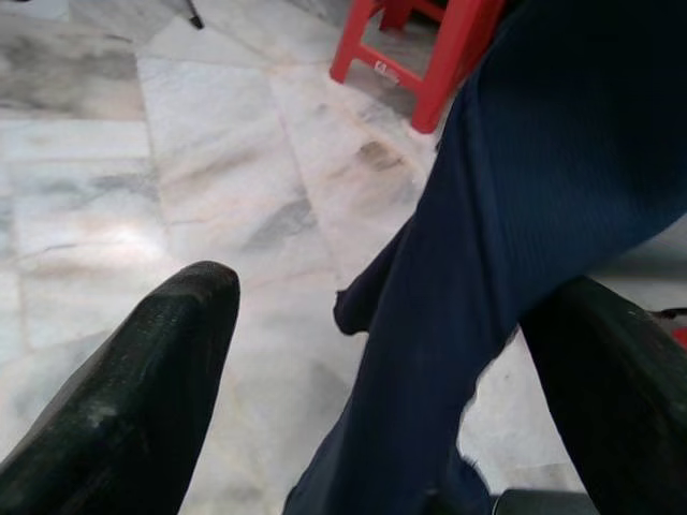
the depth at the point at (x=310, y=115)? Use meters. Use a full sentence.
The range from the camera to the point at (x=310, y=115) is 1.118 meters.

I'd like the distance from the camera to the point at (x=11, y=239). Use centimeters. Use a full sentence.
The point at (x=11, y=239) is at a depth of 83.5 centimeters.

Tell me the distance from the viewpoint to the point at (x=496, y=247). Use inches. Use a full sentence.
In this image, the depth of the point at (x=496, y=247) is roughly 3.2 inches.

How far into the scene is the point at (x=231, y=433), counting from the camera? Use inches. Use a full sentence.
The point at (x=231, y=433) sits 29.8 inches from the camera.

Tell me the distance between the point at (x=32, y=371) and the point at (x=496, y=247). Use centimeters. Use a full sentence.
Taking depth into account, the point at (x=32, y=371) and the point at (x=496, y=247) are 89.4 centimeters apart.

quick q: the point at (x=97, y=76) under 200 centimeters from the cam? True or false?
true

